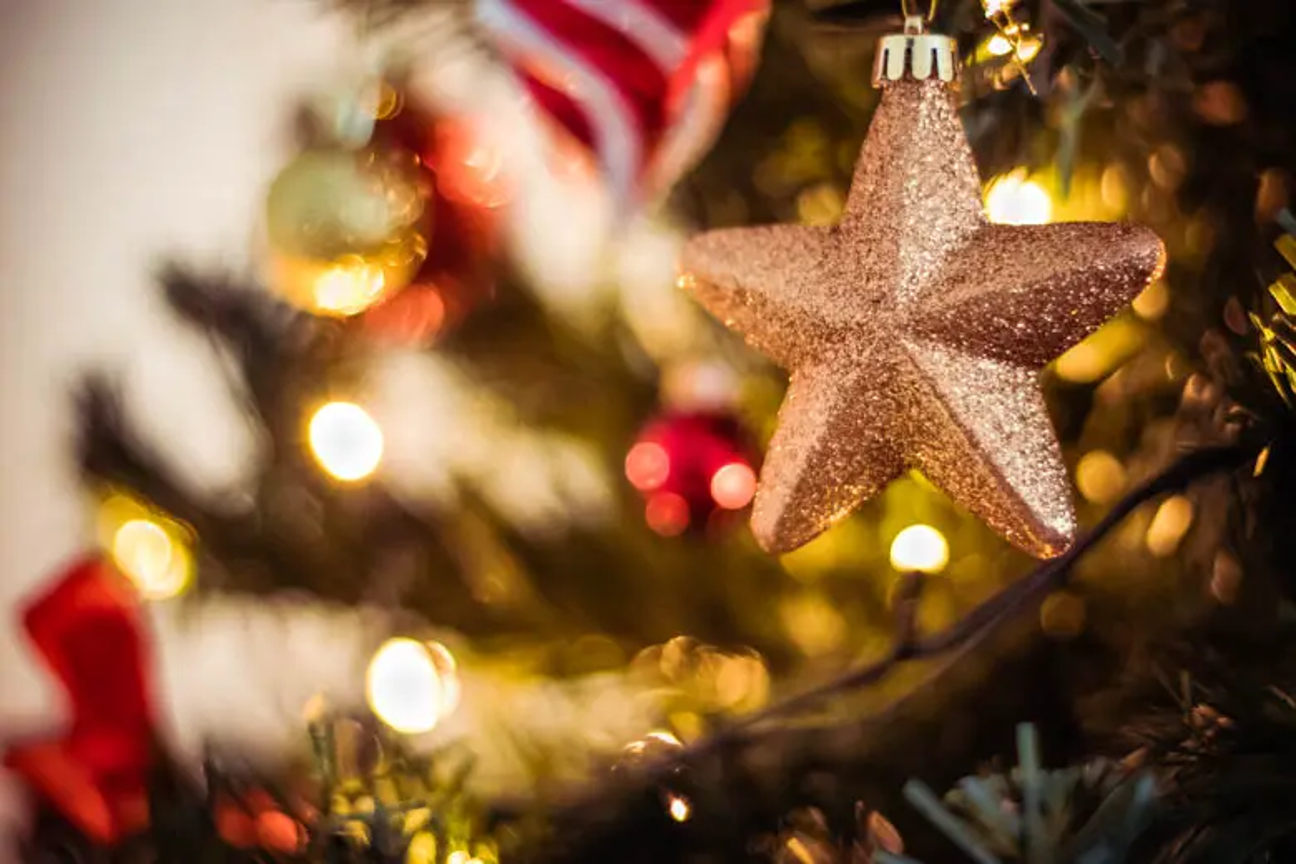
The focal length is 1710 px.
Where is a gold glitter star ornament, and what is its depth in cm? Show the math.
Position in the image: (916, 323)
Edges: (911, 467), (921, 24)
Size in pixels = sqrt((921 - 911)^2 + (467 - 24)^2) = 443 px
Physical size: about 7.0 cm
Distance = focal length * physical size / size in pixels = 1710 * 7.0 / 443 = 27.0 cm
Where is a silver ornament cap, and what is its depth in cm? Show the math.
Position in the image: (916, 55)
Edges: (874, 57), (957, 54)
Size in pixels = sqrt((957 - 874)^2 + (57 - 54)^2) = 83 px
Physical size: about 1.3 cm
Distance = focal length * physical size / size in pixels = 1710 * 1.3 / 83 = 26.8 cm
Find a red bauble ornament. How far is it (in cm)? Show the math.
Position in the image: (452, 225)
Edges: (432, 341), (456, 118)
Size in pixels = sqrt((456 - 432)^2 + (341 - 118)^2) = 224 px
Physical size: about 5.5 cm
Distance = focal length * physical size / size in pixels = 1710 * 5.5 / 224 = 42.0 cm
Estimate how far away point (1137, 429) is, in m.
0.335
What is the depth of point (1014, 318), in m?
0.265
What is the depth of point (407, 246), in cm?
40.0
